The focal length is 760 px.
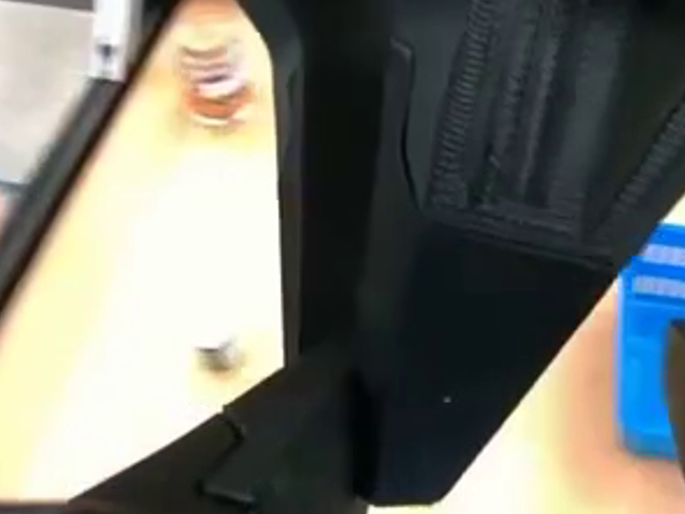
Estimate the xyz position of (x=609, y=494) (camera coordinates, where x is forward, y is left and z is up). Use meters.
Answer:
(0.348, -0.127, -0.113)

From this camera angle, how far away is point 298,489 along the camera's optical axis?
70mm

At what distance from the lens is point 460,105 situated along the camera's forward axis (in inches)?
2.91

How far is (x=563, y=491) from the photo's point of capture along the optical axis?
351mm

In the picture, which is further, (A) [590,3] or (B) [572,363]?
(B) [572,363]

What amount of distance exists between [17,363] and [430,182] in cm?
37.8

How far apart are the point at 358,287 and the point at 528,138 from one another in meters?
0.032

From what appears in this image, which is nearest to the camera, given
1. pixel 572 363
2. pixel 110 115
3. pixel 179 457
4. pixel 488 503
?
pixel 179 457

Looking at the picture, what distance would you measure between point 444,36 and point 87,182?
0.436 metres

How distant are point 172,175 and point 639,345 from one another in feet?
0.948

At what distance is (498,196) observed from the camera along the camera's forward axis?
0.078 meters

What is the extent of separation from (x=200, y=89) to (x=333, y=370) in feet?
1.347

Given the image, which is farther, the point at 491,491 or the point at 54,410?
the point at 54,410

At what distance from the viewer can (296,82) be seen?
10.8 centimetres

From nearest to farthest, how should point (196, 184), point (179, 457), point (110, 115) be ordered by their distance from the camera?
point (179, 457), point (196, 184), point (110, 115)

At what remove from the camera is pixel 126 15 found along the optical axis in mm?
520

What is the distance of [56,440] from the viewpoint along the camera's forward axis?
386mm

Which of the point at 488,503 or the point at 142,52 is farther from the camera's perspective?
the point at 142,52

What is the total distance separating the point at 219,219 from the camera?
0.454m

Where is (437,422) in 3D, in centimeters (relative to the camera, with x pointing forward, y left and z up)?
(9.1, -1.2, -2.0)

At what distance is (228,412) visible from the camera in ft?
0.254

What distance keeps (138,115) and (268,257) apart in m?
0.145

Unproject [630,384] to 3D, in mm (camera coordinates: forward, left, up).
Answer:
(369, -146, -65)
